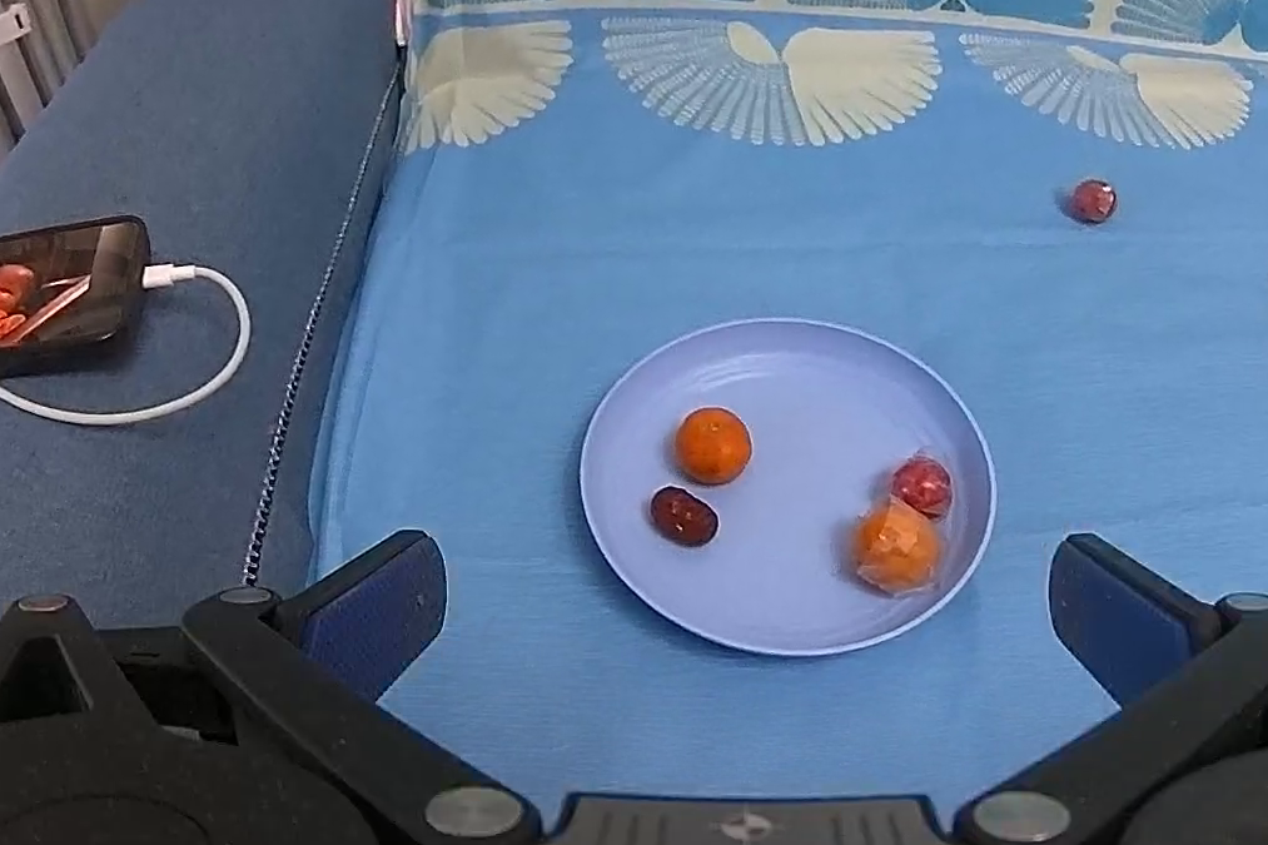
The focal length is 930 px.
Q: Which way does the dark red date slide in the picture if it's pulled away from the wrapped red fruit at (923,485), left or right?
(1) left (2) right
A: 1
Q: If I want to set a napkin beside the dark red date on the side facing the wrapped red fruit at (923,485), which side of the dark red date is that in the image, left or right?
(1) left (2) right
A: 2
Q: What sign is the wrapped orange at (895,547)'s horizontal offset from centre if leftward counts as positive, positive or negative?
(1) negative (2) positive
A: 1
